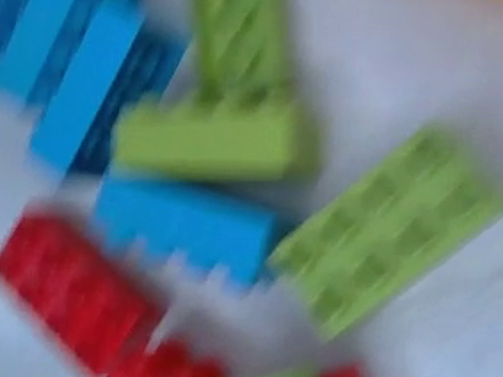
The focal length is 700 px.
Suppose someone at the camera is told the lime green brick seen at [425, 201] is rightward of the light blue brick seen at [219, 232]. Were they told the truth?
yes
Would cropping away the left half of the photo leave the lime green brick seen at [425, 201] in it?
yes
